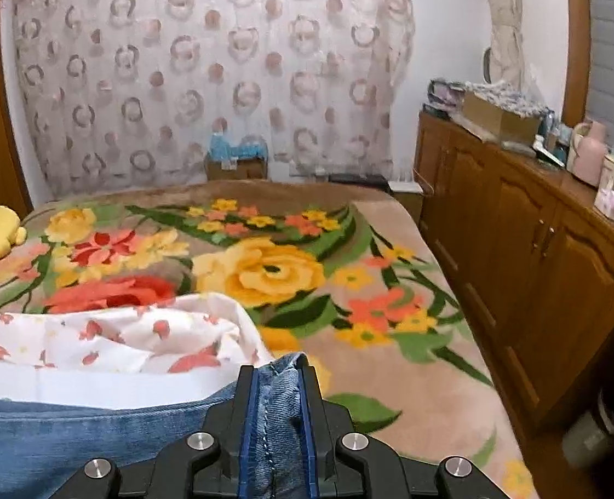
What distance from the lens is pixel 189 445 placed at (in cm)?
6.5

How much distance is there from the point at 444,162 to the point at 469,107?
0.30m

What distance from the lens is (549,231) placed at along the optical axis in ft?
2.81

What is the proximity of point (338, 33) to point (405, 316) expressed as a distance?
1463 mm

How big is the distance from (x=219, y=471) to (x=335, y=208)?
3.302 ft

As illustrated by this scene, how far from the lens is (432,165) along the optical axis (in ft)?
5.25

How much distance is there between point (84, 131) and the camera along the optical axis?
153.1 cm

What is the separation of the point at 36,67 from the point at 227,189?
1467 mm

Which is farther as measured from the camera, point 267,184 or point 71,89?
point 71,89

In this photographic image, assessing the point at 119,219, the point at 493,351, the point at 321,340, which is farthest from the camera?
the point at 493,351

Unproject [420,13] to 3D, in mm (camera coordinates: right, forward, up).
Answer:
(613, 1421, 1253)

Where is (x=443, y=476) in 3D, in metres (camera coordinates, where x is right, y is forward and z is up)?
(0.031, 0.058, -0.047)

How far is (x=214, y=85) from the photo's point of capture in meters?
1.56

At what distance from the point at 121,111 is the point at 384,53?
1.38 meters

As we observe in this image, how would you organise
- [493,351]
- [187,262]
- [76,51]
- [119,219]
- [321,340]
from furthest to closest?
1. [76,51]
2. [493,351]
3. [119,219]
4. [187,262]
5. [321,340]

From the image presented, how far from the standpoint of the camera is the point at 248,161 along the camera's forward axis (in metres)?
1.57

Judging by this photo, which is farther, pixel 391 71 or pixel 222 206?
pixel 391 71

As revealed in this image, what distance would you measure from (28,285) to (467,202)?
5.034 feet

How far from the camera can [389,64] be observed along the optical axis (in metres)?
1.56

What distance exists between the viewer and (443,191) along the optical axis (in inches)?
59.62

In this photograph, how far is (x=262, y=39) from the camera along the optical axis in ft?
4.81

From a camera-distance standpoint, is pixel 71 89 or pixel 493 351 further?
pixel 71 89

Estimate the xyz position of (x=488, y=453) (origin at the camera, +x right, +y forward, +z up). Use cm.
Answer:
(26.8, 37.6, -27.7)
